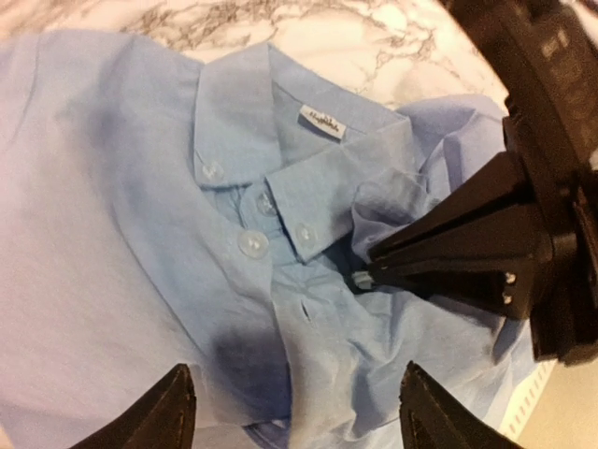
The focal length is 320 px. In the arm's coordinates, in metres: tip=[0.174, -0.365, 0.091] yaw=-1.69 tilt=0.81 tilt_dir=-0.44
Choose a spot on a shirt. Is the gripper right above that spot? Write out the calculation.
Shirt: at (193, 208)
Going straight down, the gripper lands at: (267, 368)
Gap right in the image: about -0.037 m
Gap up in the image: about 0.071 m
Image right, in the arm's axes = (cos(yaw), sin(yaw)) = (cos(-1.69), sin(-1.69)) = (-0.119, -0.993)
Image up, in the arm's axes = (-sin(yaw), cos(yaw)) = (0.993, -0.119)
Move = gap right * image right + gap up * image up = -0.037 * (-0.119, -0.993) + 0.071 * (0.993, -0.119) = (0.075, 0.028) m
Target = tip + move = (0.174, -0.365) + (0.075, 0.028) = (0.249, -0.337) m
Distance to move = sqrt(0.075^2 + 0.028^2) = 0.080 m
Lined up (within 0.02 m)? 0.080 >= 0.02, so no
